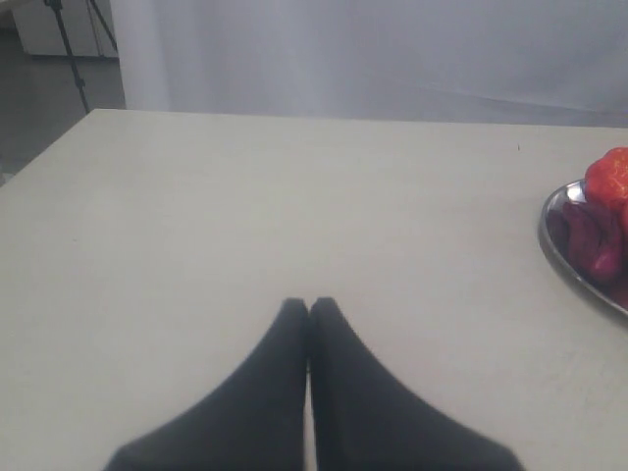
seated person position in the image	no seated person visible
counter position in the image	[246, 196]
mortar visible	no
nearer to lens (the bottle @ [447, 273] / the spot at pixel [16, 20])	no bottle visible
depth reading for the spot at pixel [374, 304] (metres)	0.375
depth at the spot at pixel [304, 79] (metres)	0.889
